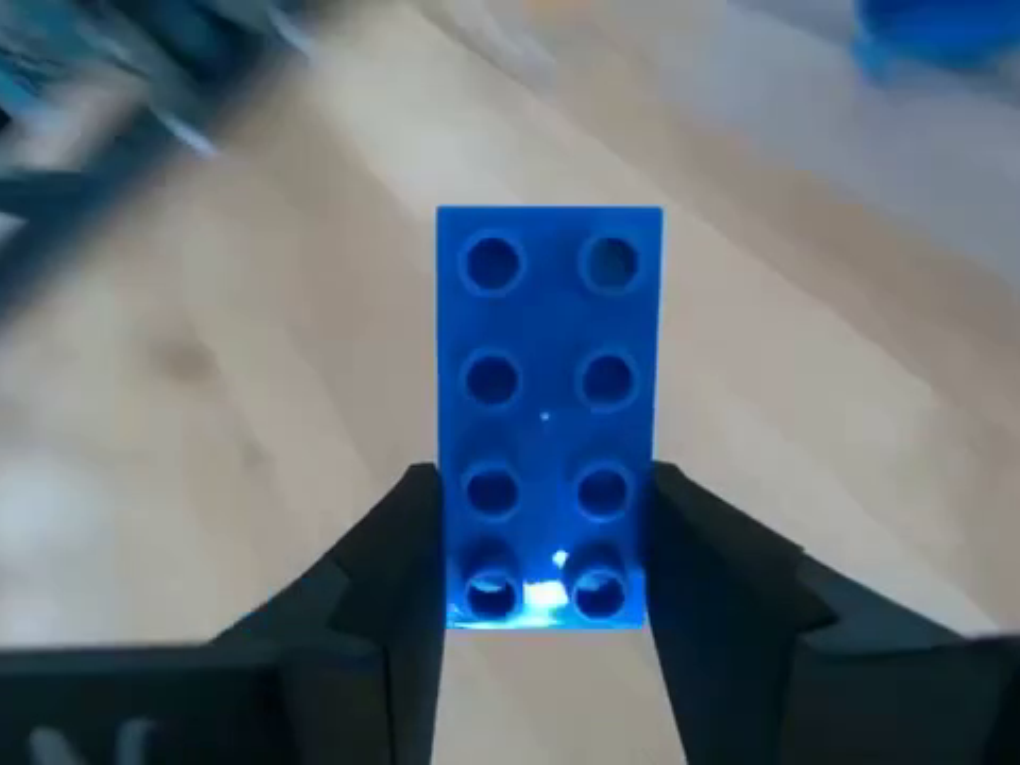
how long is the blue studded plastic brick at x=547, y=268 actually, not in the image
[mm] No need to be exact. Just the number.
60
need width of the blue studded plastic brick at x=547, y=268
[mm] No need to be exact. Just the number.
30
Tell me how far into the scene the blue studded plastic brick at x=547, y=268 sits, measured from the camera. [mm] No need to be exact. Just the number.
95
